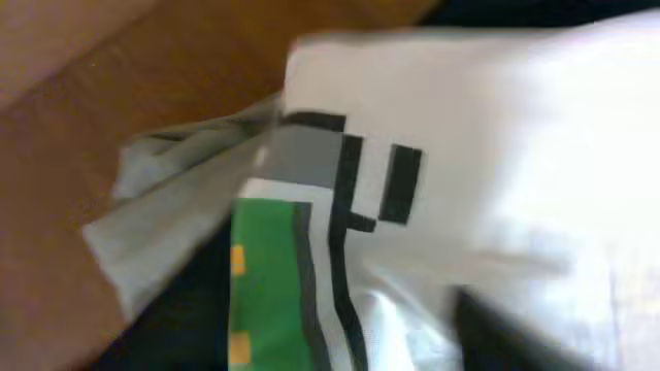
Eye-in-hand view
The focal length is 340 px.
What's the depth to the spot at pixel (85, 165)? ~20.1 centimeters
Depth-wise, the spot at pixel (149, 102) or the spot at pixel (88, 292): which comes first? the spot at pixel (88, 292)
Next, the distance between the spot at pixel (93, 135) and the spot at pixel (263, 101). ~11.0 centimeters
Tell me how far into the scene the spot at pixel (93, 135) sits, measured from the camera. ~20.6 centimeters
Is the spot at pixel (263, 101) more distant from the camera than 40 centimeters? no
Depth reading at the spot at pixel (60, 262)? ~18.7 centimeters
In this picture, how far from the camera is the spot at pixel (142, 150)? ~18.8 centimeters
